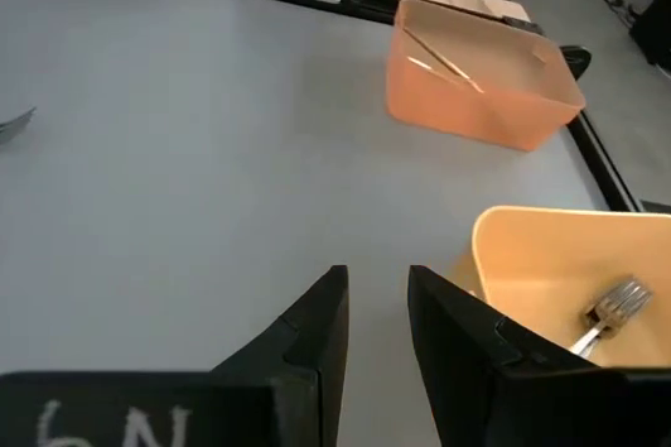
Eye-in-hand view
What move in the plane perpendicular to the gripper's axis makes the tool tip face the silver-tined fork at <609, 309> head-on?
Right by 187 mm / down by 118 mm
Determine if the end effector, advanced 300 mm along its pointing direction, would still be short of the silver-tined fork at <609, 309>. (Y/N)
N
